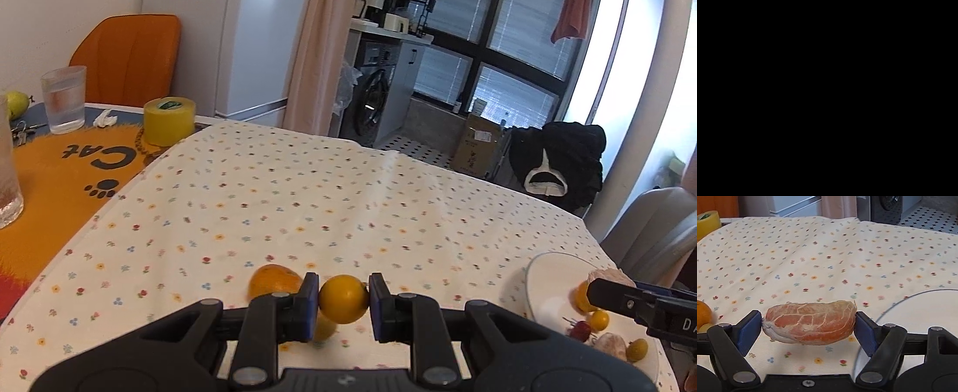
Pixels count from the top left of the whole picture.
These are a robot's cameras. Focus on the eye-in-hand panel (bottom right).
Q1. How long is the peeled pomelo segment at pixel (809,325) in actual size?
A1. Roughly 2.3 inches at its longest.

